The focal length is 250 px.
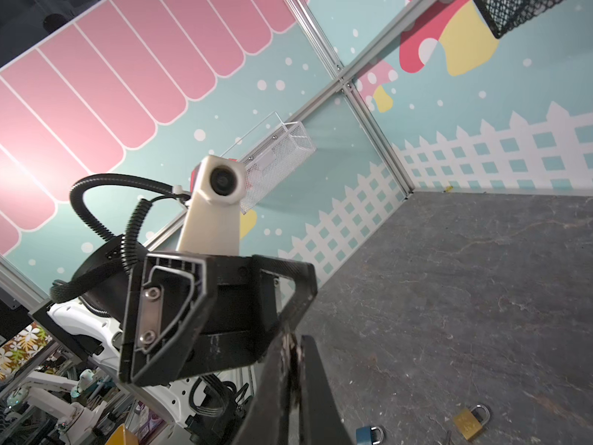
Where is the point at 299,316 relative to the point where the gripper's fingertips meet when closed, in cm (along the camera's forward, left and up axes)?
(3.7, -0.3, 0.1)

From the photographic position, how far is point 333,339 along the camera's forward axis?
58.3 centimetres

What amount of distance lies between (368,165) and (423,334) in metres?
0.556

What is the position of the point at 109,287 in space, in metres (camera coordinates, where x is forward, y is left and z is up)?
(0.210, 0.157, -0.051)

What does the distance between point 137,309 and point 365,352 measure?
18.11 inches

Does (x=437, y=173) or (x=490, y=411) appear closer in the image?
(x=490, y=411)

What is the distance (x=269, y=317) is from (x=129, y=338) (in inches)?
3.14

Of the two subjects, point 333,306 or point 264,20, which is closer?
point 333,306

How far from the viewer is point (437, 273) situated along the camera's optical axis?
0.523m

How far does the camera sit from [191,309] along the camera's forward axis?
10.1 cm

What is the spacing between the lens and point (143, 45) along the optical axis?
0.649 meters

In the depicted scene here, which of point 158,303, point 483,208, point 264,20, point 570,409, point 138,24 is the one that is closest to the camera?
point 158,303

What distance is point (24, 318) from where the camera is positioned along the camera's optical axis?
2.409ft

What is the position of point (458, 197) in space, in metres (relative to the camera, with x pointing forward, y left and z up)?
(0.659, -0.428, 0.064)

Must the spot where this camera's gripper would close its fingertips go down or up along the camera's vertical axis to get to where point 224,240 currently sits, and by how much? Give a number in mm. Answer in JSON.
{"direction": "up", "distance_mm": 34}

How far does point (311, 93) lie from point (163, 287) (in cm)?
77.5

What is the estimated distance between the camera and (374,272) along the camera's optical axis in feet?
2.154

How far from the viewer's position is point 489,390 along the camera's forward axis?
33.4 centimetres

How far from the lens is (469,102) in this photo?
1.759 feet

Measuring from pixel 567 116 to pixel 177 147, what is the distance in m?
0.845

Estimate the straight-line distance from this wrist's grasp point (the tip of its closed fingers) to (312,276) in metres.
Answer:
0.038

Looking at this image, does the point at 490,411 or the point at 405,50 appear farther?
the point at 405,50

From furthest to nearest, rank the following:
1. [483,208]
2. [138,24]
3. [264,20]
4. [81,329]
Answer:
[264,20] > [138,24] > [483,208] > [81,329]

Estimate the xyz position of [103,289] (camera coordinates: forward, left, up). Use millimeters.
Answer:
(209, 162, -53)

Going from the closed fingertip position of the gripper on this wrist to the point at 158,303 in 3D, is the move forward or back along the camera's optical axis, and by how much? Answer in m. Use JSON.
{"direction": "forward", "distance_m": 0.042}

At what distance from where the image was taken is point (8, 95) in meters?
0.585

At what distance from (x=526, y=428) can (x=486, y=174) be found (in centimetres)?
51.1
